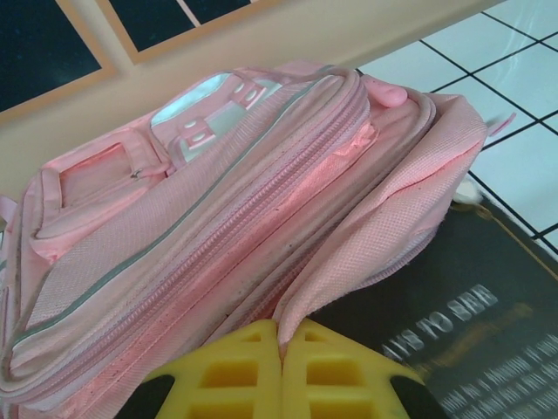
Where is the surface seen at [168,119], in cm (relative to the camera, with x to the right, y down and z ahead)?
(-11.3, -9.6, 35.8)

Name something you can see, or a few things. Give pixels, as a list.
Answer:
- dark brown book [436, 341]

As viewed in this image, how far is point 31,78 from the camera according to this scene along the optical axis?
35.5cm

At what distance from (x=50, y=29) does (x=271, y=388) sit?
40.7 centimetres

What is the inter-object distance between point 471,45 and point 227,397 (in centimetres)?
52.5

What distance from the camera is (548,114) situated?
0.359m

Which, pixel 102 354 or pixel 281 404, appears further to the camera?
pixel 102 354

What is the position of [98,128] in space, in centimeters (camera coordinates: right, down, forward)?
(-21.9, -10.1, 41.8)

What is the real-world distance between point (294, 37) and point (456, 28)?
228mm

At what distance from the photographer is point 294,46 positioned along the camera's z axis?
1.457 feet

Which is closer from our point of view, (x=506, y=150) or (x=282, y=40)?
(x=506, y=150)

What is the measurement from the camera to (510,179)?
327 mm

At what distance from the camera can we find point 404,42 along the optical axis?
1.595ft

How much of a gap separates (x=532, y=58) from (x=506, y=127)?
12.2 centimetres

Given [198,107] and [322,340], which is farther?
[198,107]

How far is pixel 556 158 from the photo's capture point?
1.078 feet

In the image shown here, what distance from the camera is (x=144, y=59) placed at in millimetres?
386

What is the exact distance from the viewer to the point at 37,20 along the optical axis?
323 millimetres
